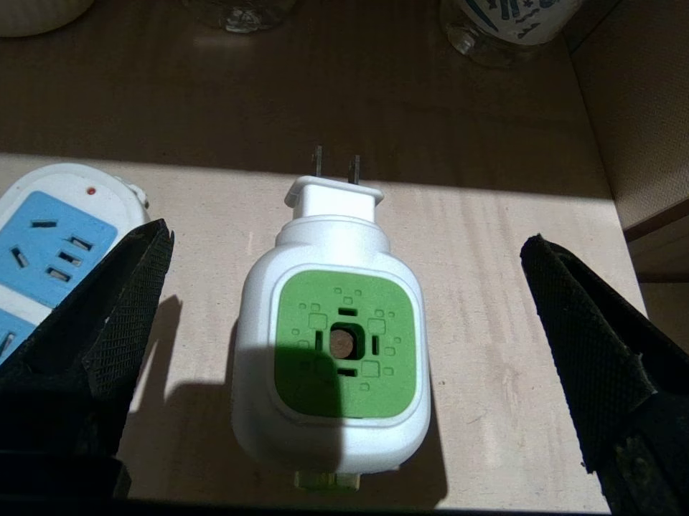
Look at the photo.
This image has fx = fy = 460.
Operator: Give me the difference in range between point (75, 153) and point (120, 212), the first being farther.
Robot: approximately 0.033 m
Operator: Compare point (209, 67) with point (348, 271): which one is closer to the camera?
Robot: point (348, 271)
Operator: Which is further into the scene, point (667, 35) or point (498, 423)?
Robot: point (667, 35)
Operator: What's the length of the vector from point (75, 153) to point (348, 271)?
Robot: approximately 0.147 m
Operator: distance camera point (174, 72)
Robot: approximately 0.219 m
